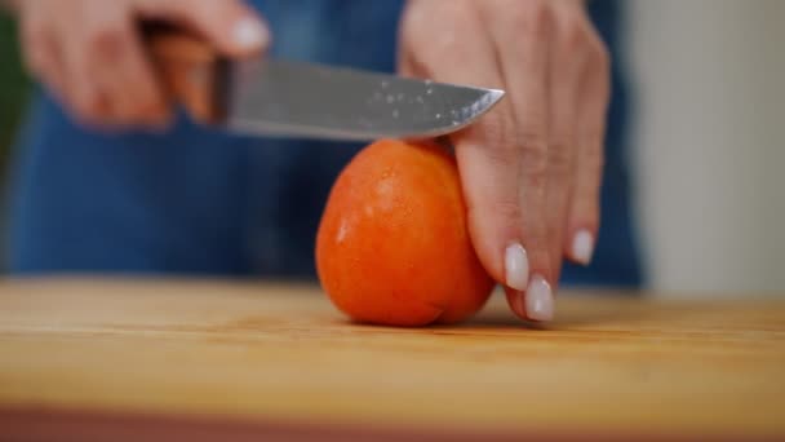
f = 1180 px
Query: Can I get the width of the knife at (306, 96)?
Result: 0.026 m.
Query: Determine the physical width of the orange peach at (400, 239).
Result: 0.054 m.
Query: Which is the more distant of the orange peach at (400, 239) and the knife at (306, 96)?
Result: The knife.
